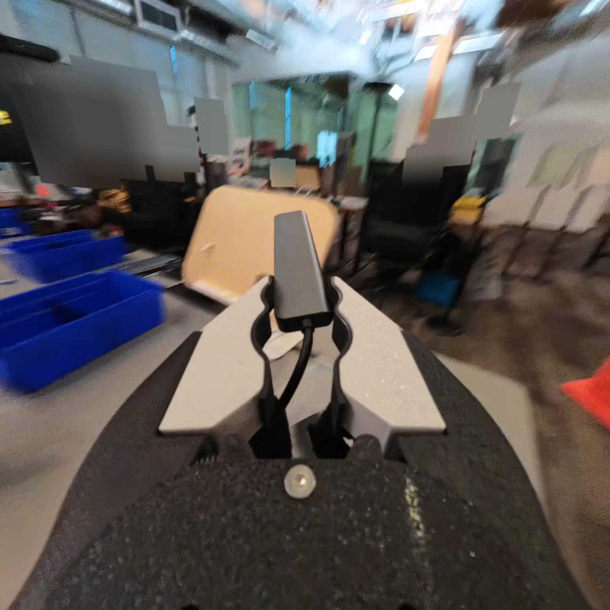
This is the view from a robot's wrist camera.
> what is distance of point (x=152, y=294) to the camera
Approximately 0.589 m.
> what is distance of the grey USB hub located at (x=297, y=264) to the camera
Approximately 0.147 m.
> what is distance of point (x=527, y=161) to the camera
Approximately 4.750 m.
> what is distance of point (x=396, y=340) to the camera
Approximately 0.089 m.
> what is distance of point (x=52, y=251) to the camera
Approximately 0.823 m.
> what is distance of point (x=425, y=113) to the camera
Approximately 3.950 m.
